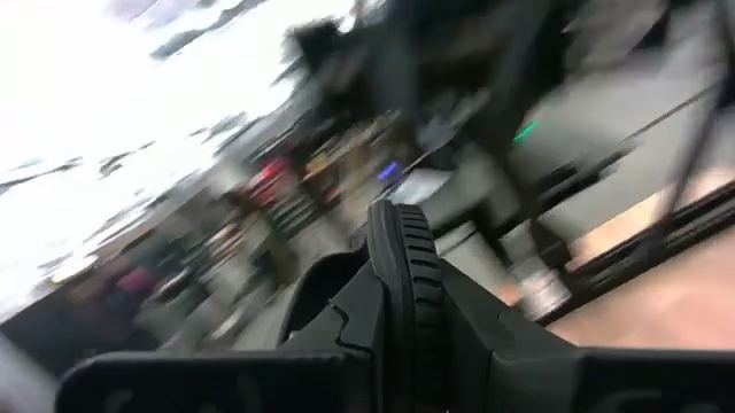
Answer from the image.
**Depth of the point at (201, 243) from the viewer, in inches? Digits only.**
152

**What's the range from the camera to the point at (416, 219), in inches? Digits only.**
4

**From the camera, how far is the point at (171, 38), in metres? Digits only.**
2.96

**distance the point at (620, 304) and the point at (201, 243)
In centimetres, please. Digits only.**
392

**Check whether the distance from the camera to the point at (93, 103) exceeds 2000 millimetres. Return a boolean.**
True

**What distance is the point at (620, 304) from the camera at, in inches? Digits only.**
24

